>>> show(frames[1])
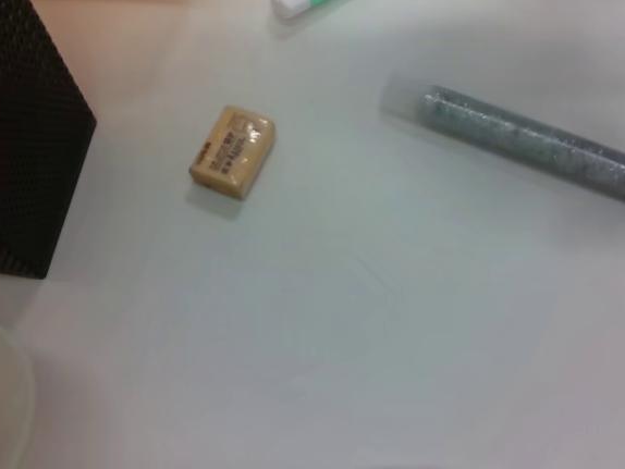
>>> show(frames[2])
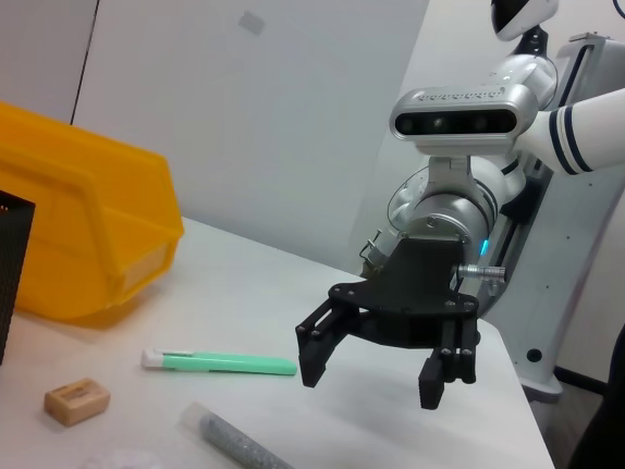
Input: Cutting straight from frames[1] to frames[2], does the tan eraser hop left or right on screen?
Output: left
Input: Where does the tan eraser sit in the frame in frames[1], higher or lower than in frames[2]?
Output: higher
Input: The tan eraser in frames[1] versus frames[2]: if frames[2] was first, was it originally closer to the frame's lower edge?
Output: yes
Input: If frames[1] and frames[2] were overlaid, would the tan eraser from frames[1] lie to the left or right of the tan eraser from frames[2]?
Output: right
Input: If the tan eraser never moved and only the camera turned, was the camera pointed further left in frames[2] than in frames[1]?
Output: no
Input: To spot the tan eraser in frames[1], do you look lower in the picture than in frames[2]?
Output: no
